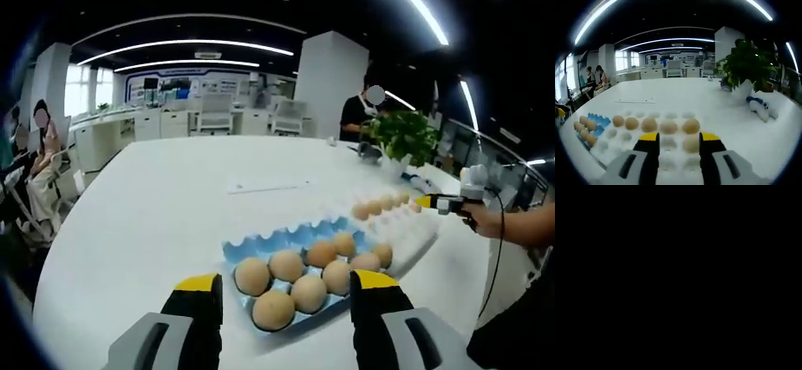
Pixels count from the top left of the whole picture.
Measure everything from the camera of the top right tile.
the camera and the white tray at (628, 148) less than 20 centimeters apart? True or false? true
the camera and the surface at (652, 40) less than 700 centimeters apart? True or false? true
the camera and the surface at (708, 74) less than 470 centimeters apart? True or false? true
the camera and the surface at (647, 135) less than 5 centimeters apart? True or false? false
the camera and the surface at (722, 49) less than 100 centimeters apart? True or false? false
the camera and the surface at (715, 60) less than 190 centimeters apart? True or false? false
